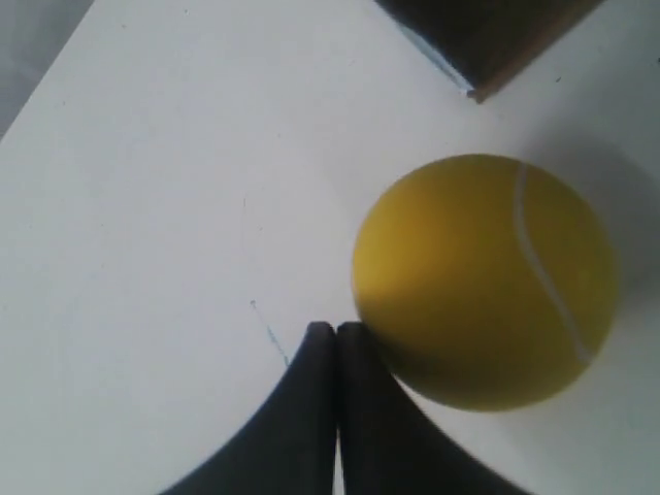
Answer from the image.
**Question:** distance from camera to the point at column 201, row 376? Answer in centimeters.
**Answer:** Depth: 20.3cm.

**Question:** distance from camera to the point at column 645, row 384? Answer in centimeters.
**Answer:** Depth: 12.4cm.

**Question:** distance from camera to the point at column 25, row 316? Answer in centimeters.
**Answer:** Depth: 28.4cm.

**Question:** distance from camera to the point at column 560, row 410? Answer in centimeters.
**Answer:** Depth: 13.2cm.

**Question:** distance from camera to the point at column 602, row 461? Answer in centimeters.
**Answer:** Depth: 12.5cm.

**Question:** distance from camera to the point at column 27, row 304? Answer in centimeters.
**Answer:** Depth: 28.5cm.

